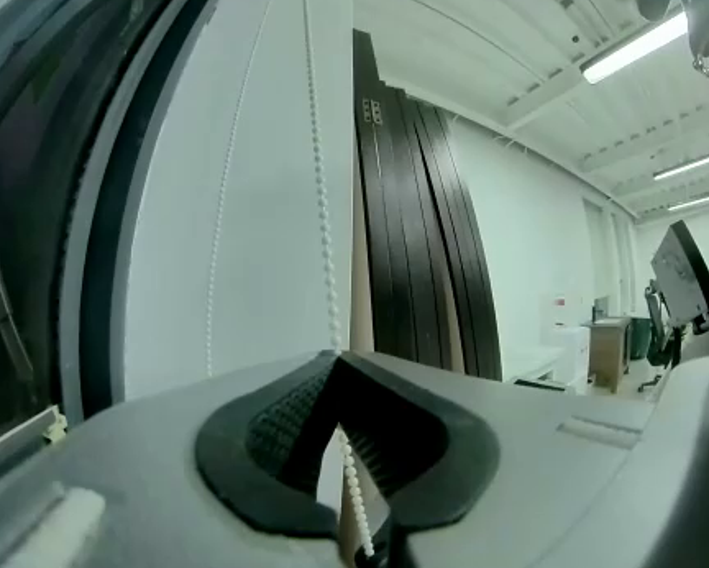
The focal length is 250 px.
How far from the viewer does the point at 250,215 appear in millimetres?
242

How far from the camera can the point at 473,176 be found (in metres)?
1.888

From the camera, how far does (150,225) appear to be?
20.2cm

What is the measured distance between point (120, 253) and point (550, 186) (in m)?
3.634

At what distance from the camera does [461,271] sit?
0.576 meters

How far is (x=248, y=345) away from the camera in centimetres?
24.3

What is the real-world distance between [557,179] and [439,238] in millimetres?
3361

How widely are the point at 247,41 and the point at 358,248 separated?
1.153ft

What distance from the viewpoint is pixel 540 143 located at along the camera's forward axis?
2259mm

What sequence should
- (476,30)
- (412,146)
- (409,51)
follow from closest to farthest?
(412,146), (476,30), (409,51)

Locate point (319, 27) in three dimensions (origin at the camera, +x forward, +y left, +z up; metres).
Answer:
(0.269, 0.049, 0.414)

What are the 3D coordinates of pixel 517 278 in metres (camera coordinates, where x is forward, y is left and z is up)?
(2.010, -1.430, 0.008)

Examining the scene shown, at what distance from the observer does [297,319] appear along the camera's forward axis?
0.263 m

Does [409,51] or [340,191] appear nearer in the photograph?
[340,191]

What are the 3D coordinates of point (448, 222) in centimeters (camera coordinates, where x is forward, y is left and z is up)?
(56.7, -22.9, 14.2)

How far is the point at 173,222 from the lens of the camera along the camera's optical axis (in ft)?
0.694

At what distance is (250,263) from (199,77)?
25.4 centimetres

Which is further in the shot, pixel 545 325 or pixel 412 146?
pixel 545 325

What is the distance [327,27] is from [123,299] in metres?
0.492

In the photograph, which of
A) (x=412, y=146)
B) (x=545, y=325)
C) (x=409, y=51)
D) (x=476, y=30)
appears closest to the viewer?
(x=412, y=146)

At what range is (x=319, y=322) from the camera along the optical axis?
271 mm

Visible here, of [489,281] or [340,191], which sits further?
[489,281]

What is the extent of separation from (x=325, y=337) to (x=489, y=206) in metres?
2.165
